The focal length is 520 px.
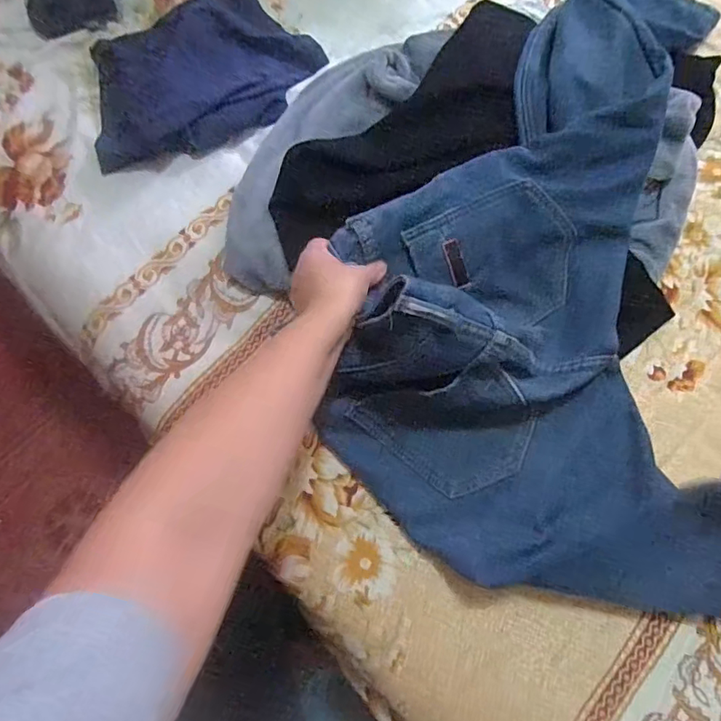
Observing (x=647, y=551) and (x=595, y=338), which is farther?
(x=595, y=338)

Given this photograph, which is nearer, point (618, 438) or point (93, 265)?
point (618, 438)

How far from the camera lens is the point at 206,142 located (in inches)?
24.58

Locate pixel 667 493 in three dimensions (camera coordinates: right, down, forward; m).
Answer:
(0.282, 0.122, 0.461)

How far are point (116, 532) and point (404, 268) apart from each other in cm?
34.3

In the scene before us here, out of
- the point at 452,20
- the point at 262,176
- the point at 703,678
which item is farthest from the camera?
the point at 452,20

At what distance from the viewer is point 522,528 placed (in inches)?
18.94

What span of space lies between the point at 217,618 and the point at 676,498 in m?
0.402

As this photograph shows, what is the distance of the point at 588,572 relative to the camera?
1.523 ft

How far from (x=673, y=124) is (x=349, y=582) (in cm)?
57.2

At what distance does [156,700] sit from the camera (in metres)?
0.221

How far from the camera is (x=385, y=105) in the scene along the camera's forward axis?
621 millimetres

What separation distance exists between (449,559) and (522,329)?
0.236 metres

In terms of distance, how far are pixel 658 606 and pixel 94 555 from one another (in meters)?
0.455

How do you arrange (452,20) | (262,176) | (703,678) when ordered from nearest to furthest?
(703,678) → (262,176) → (452,20)

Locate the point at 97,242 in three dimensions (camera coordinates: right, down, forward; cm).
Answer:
(-29.6, -13.3, 60.6)

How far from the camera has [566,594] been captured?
464mm

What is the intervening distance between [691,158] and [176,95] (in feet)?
1.959

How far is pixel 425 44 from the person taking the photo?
0.651 meters

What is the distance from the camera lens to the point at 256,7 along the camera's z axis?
70.7cm

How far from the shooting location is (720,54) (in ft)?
2.167

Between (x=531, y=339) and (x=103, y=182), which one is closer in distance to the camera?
(x=531, y=339)

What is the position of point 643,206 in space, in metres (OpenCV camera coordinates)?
(0.316, -0.171, 0.567)
